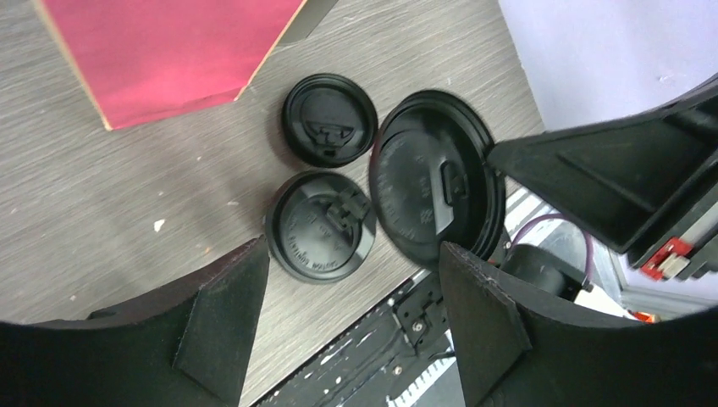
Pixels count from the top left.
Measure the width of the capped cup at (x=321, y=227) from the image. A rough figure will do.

about 9 centimetres

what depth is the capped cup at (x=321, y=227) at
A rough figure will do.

about 28 centimetres

